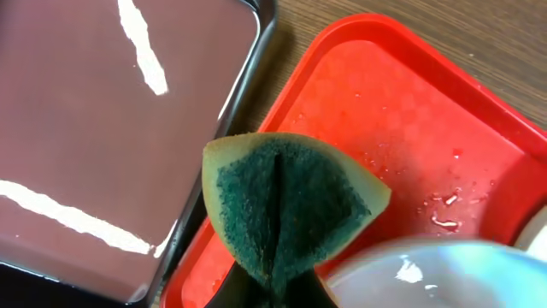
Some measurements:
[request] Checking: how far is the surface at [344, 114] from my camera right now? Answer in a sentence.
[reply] The depth of the surface at [344, 114] is 21.5 cm.
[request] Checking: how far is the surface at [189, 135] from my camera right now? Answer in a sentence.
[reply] The depth of the surface at [189, 135] is 21.0 cm.
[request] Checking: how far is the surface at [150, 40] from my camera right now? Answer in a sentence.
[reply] The depth of the surface at [150, 40] is 19.7 cm.
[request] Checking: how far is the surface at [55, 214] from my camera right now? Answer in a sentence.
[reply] The depth of the surface at [55, 214] is 21.3 cm.
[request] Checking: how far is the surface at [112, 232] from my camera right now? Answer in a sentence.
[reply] The depth of the surface at [112, 232] is 21.9 cm.
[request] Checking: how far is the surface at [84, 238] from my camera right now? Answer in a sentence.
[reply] The depth of the surface at [84, 238] is 21.8 cm.
